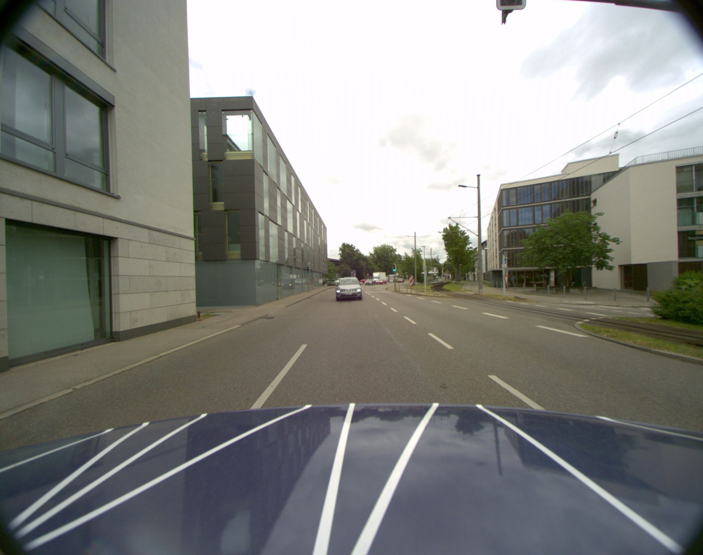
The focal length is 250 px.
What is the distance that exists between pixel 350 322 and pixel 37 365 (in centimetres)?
774

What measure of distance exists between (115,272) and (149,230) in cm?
171

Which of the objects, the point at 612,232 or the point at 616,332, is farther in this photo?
the point at 612,232

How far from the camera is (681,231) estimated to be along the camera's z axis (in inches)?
812

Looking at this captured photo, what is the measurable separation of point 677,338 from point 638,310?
905 centimetres

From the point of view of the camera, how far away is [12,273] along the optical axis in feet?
16.1

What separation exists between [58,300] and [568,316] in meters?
16.1

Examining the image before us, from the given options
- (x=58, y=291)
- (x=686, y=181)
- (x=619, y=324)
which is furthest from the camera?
(x=686, y=181)

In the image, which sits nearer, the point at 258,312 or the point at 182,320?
the point at 182,320

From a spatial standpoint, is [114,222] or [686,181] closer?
[114,222]

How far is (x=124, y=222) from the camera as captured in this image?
6808 millimetres

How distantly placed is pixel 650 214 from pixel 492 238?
33.5 metres

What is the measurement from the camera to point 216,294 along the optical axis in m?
15.9

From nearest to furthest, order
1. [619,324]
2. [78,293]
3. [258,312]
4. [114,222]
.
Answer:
[78,293]
[114,222]
[619,324]
[258,312]

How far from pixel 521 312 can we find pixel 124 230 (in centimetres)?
1499

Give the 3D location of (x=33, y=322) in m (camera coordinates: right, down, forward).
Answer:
(-6.66, 0.87, 5.15)

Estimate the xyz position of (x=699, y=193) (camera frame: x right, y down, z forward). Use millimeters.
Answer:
(28060, -7024, 20009)

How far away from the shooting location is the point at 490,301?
54.9 feet

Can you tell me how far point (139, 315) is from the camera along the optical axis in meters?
7.20

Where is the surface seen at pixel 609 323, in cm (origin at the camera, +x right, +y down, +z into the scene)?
(863, 147, 829)

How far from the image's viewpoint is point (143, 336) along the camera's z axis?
23.9 feet

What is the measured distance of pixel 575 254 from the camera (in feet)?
68.8

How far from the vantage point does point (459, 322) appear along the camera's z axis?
352 inches
